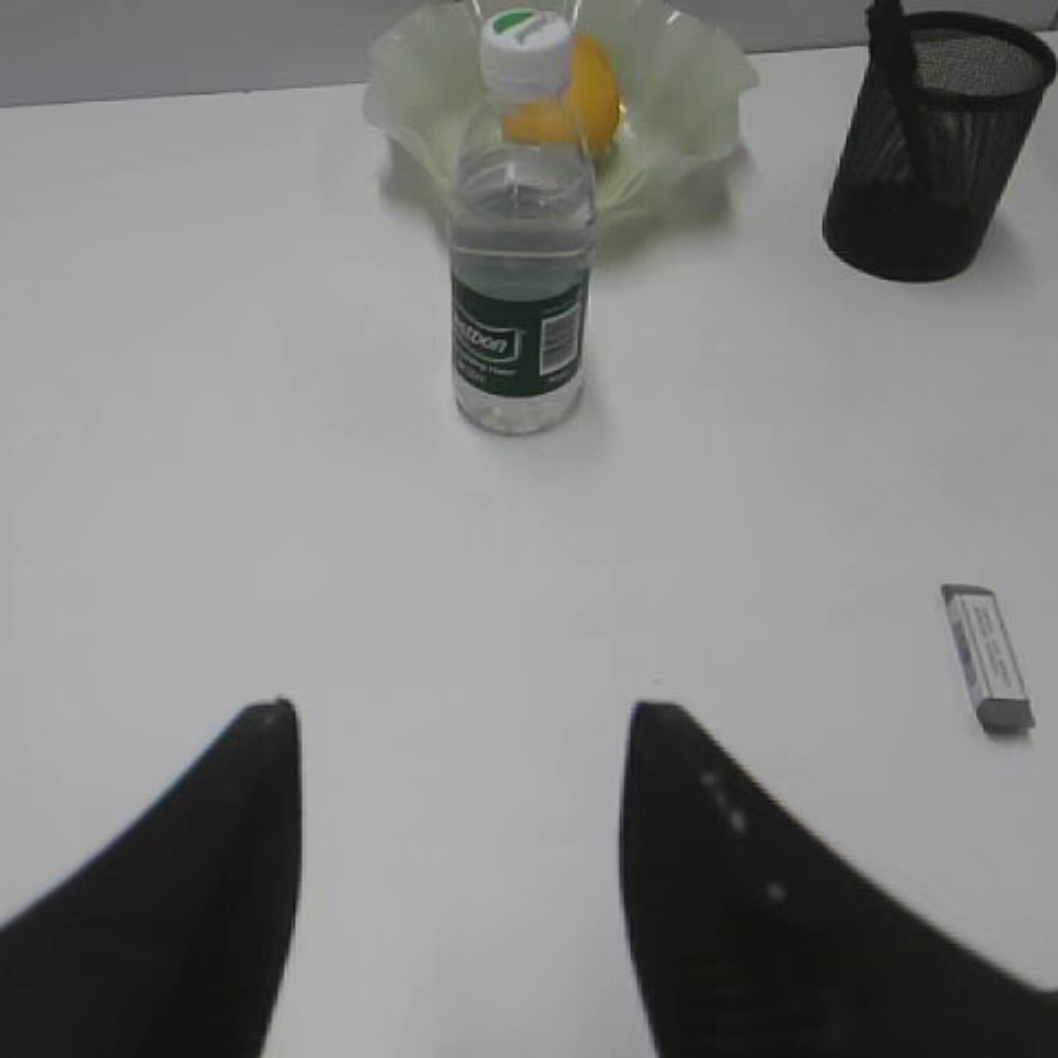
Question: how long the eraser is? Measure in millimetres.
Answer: 58 millimetres

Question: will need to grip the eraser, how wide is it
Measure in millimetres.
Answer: 19 millimetres

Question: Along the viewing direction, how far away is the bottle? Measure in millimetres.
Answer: 421 millimetres

